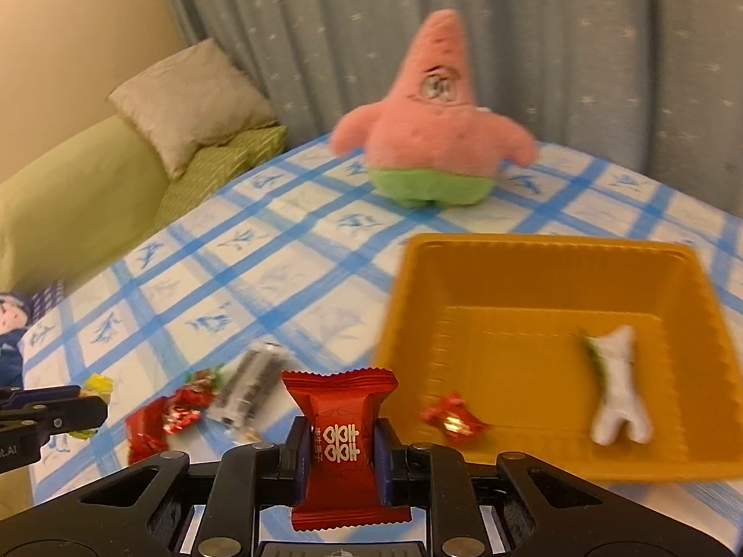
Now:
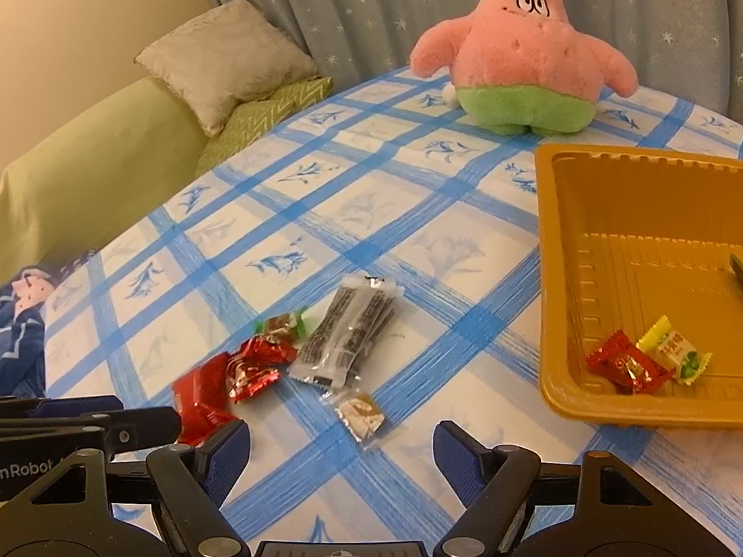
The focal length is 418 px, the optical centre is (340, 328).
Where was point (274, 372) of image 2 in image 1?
[196, 413]
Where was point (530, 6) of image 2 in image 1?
[436, 92]
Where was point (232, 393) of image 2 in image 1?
[166, 427]
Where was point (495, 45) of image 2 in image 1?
[398, 133]
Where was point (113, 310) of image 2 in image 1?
[81, 352]
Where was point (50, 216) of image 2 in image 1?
[24, 246]
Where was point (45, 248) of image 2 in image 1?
[18, 275]
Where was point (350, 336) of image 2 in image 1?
[249, 390]
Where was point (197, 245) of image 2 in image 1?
[149, 301]
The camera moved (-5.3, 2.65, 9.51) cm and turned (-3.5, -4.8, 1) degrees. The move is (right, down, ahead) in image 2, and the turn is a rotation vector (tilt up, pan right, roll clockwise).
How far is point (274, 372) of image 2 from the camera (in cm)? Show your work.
In image 1: (196, 413)
Lens distortion: too large to triangulate
Depth ≈ 26.1 cm
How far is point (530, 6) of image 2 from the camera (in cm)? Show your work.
In image 1: (436, 92)
Lens distortion: too large to triangulate
Depth ≈ 29.2 cm
